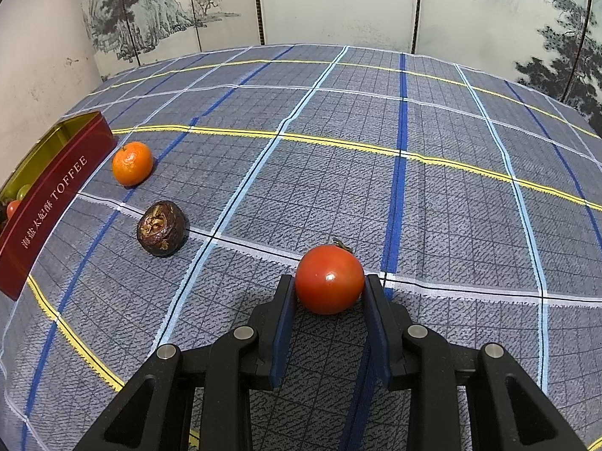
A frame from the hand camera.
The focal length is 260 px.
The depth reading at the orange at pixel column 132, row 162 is 168 mm.
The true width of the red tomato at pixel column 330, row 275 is 29 mm.
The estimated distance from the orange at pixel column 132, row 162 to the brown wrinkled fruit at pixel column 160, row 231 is 89 mm.
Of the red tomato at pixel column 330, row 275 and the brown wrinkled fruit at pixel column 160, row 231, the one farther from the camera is the brown wrinkled fruit.
